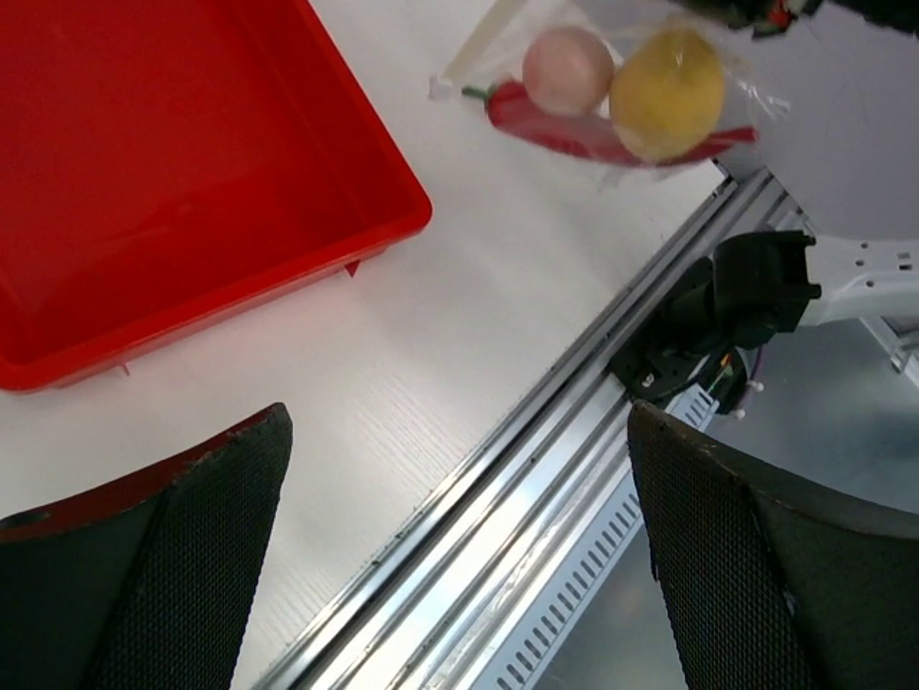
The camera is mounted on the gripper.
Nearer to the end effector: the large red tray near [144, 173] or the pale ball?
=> the pale ball
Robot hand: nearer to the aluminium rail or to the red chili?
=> the red chili
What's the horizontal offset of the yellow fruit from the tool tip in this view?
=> right by 4.2 in
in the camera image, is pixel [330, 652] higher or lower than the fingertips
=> lower
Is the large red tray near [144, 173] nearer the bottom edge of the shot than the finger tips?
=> no
